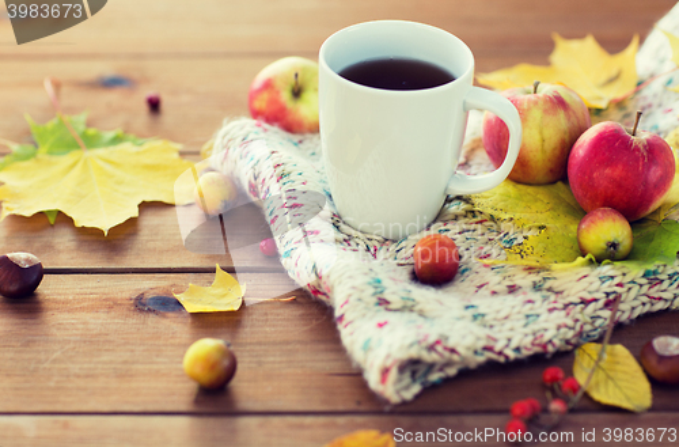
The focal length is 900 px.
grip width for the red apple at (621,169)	60 mm
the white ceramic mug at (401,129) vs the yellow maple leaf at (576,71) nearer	the white ceramic mug
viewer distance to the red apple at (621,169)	501 mm
